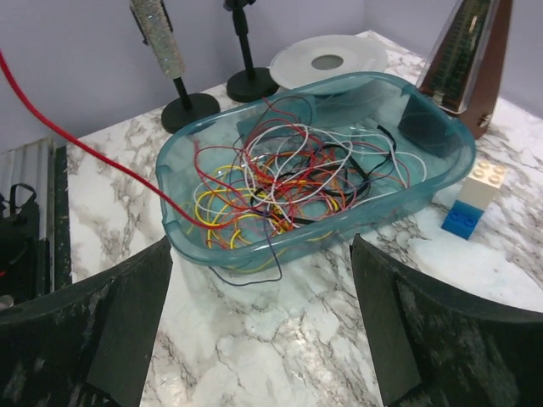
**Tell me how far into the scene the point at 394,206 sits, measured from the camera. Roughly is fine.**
The depth is 34cm.

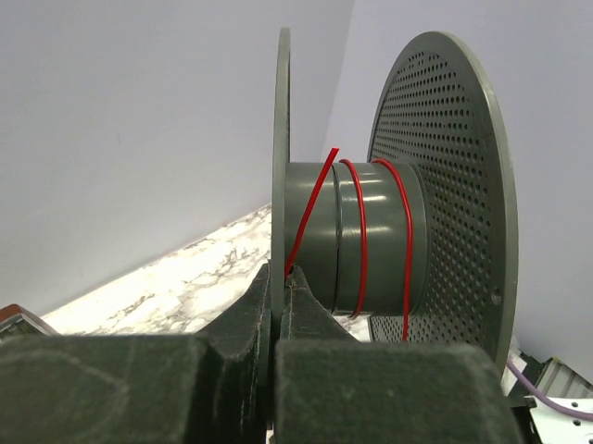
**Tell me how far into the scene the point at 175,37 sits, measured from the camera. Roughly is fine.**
The depth is 56cm.

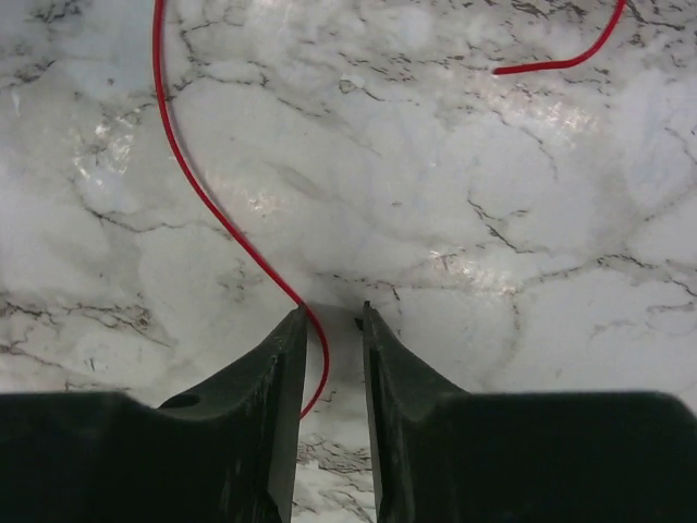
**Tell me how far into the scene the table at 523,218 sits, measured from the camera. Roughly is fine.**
The depth is 14cm.

